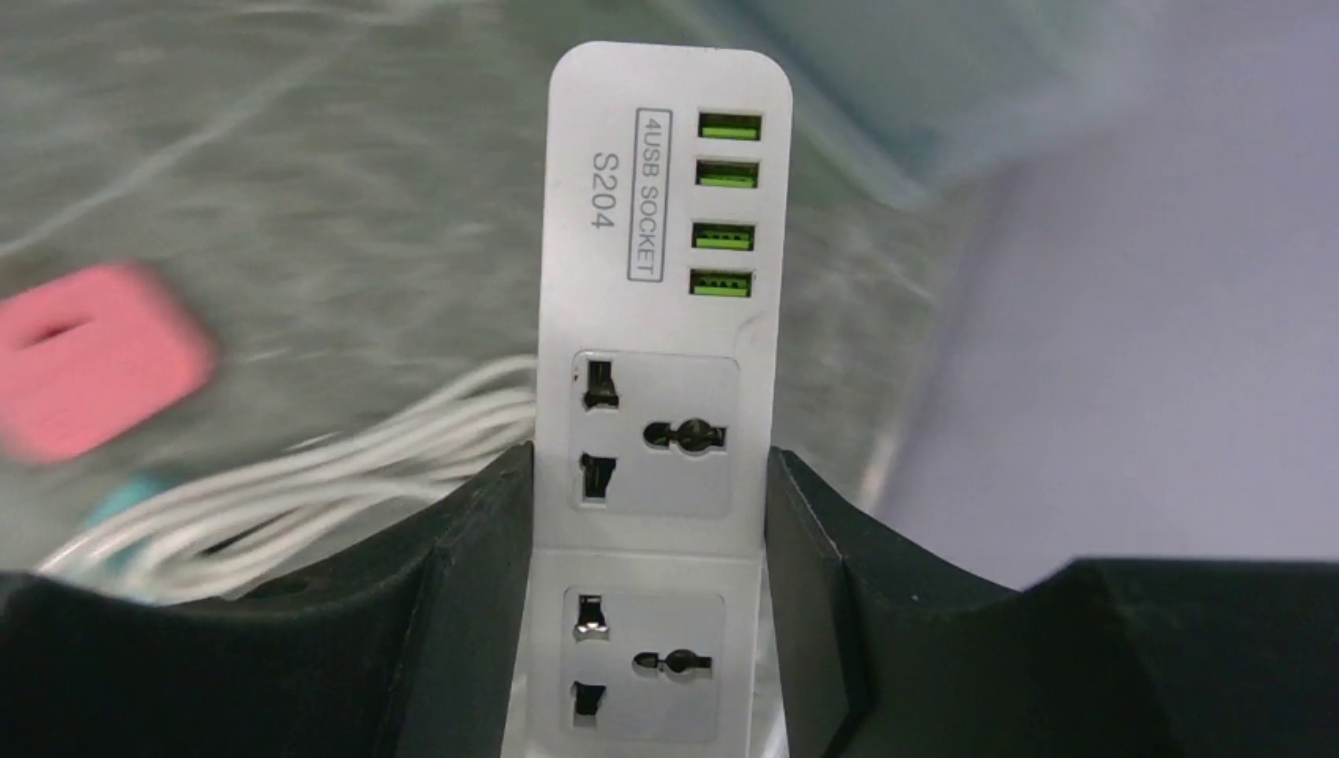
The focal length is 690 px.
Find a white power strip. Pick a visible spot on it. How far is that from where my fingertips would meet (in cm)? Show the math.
Where the fingertips would meet: at (655, 462), depth ≈ 14.9 cm
White power strip: at (667, 172), depth ≈ 13.3 cm
Ahead = object depth − fingertip depth = 13.3 − 14.9 = -1.6 cm
Right of the fingertips ≈ 0.3 cm
Down from the fingertips ≈ -5.8 cm
Total distance = √(ahead² + right² + down²) = √((-1.6)² + 0.3² + (-5.8)²) = 6.0 cm
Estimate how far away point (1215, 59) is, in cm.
46.4
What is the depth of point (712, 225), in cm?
13.5
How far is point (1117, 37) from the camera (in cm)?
23.9
